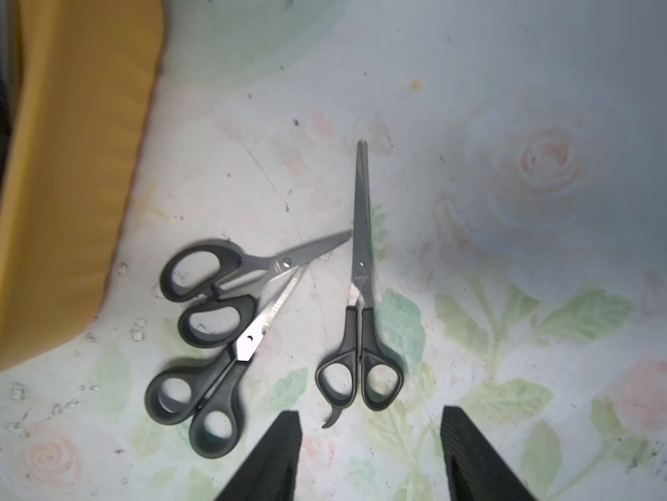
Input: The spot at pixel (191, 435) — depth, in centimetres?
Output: roughly 19.1 cm
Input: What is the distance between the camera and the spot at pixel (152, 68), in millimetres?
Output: roughly 177 mm
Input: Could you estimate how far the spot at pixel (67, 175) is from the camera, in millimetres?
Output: roughly 141 mm
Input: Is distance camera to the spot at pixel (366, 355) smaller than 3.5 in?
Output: nope
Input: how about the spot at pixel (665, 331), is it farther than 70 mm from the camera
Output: yep
